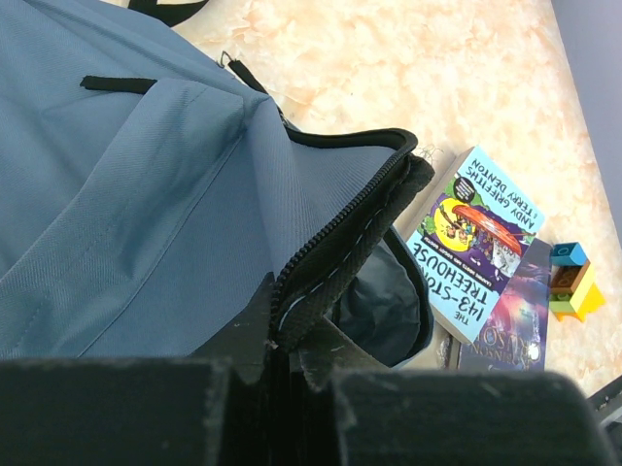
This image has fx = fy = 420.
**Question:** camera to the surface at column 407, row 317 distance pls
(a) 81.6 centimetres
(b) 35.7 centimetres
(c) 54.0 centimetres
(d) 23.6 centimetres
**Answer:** (b) 35.7 centimetres

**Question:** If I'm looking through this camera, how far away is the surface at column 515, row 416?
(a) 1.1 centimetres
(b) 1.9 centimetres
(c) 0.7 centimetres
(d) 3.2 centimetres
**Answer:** (d) 3.2 centimetres

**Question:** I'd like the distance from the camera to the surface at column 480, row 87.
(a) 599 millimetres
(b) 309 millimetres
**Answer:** (a) 599 millimetres

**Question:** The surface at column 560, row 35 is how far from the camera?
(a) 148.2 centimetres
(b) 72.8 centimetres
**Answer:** (b) 72.8 centimetres

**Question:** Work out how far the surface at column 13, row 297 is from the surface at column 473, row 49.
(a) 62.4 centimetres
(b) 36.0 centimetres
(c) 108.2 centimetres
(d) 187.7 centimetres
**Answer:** (a) 62.4 centimetres

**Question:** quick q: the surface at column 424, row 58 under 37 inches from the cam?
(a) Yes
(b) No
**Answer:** (a) Yes

